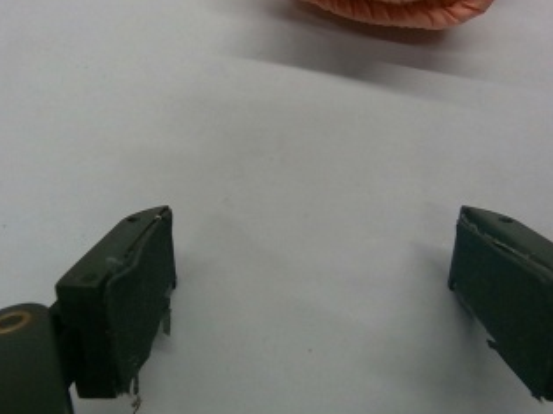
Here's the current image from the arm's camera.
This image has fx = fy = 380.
Which is the closer of the two, point [100, 230] or point [234, 141]? Format: JSON
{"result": "point [100, 230]"}
Tell me the distance from the viewpoint to point [127, 318]. [centimeters] Format: JSON
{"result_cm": 7.1}
For this image, determine the depth of point [264, 320]. [centimeters] Format: JSON
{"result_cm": 11.3}
Give me the range from the camera to point [322, 230]. [centimeters] Format: JSON
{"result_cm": 12.5}
Give me the depth of point [392, 269]. [centimeters] Format: JSON
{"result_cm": 10.6}
point [446, 371] further than 5.9 cm from cam
Format: JSON
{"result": true}
